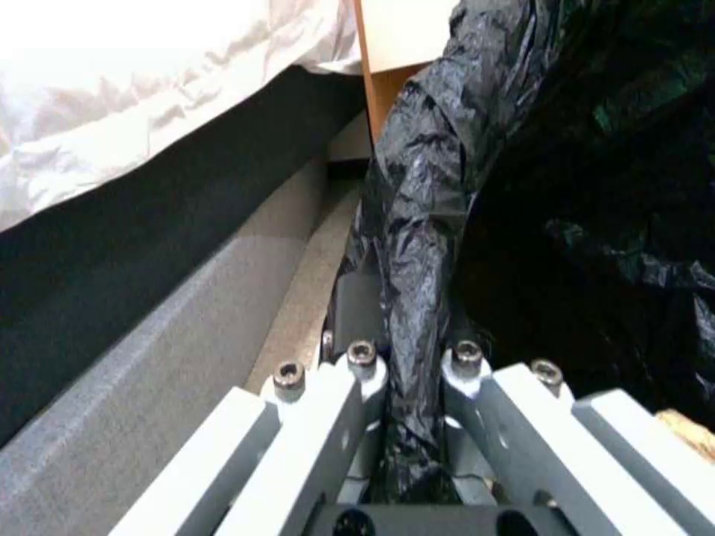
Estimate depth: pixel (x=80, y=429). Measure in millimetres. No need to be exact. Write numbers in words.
three hundred twenty-seven millimetres
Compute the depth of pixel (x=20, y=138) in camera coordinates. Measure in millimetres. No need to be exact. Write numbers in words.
two hundred sixty-two millimetres
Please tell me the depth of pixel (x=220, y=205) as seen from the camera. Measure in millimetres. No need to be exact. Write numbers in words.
five hundred five millimetres
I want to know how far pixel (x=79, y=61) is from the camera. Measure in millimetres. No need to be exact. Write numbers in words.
two hundred eighty-seven millimetres
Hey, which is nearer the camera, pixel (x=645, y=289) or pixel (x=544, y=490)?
pixel (x=544, y=490)
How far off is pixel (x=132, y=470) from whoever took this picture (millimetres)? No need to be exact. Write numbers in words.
three hundred seventy-four millimetres
